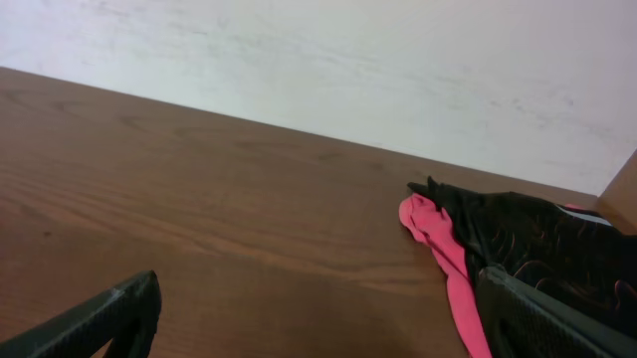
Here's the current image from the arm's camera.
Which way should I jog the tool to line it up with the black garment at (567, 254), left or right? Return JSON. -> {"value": "right"}
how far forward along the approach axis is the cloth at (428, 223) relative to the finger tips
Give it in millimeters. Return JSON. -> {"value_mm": 268}
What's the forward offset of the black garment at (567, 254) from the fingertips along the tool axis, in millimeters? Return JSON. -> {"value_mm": 253}
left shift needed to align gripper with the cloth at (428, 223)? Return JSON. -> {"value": false}
